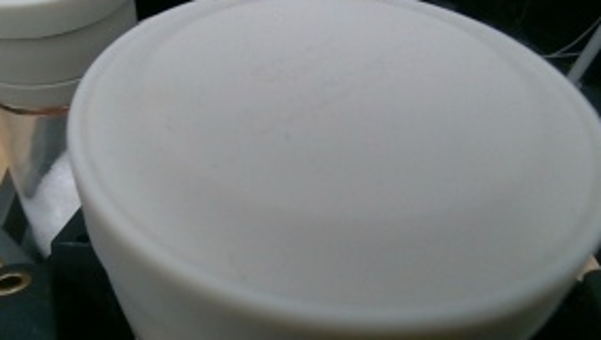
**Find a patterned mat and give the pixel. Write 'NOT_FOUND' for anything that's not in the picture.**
NOT_FOUND

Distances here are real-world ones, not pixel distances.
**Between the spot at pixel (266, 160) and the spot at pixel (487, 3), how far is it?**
8.6 feet

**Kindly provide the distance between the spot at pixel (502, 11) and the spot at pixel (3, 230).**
8.5 feet

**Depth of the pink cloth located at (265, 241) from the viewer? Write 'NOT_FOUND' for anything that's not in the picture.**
NOT_FOUND

